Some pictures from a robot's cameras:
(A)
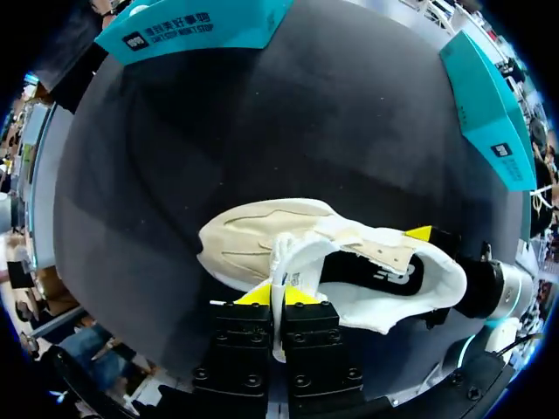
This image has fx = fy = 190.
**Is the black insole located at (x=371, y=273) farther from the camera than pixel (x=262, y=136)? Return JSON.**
{"estimate": false}

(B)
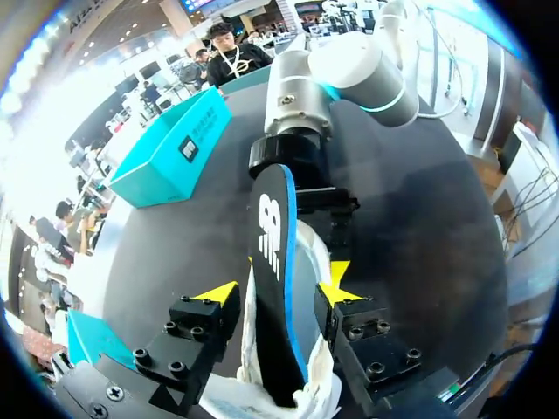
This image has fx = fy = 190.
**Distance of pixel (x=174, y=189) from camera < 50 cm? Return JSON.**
{"estimate": true}

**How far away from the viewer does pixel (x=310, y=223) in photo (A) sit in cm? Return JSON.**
{"estimate_cm": 14.4}

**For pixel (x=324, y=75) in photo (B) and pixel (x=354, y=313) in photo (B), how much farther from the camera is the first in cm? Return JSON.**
{"estimate_cm": 12.7}

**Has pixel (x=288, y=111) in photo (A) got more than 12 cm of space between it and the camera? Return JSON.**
{"estimate": true}

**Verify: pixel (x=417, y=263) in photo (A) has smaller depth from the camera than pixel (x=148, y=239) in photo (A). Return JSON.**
{"estimate": true}

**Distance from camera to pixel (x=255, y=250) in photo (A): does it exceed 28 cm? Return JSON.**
{"estimate": false}

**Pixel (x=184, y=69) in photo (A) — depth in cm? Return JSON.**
{"estimate_cm": 21.3}

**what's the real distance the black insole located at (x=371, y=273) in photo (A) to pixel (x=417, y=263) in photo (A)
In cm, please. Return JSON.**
{"estimate_cm": 6.9}

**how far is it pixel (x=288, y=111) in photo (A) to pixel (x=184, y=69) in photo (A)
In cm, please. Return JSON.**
{"estimate_cm": 20.8}

